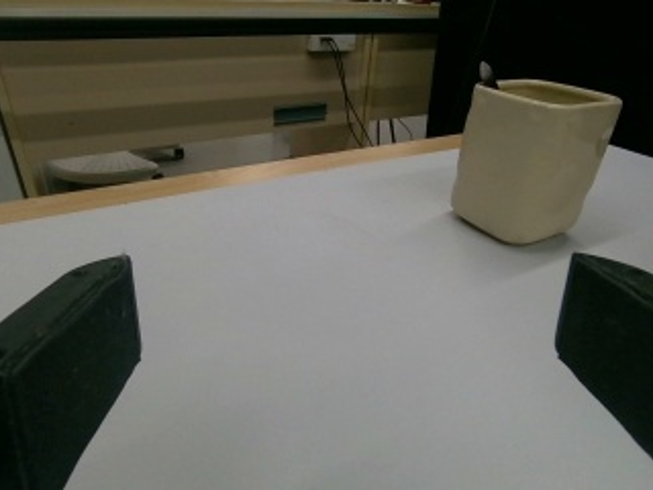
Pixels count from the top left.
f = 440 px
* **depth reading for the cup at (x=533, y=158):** 308 millimeters
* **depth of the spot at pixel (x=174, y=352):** 228 millimeters
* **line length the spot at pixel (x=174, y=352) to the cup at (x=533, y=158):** 261 millimeters
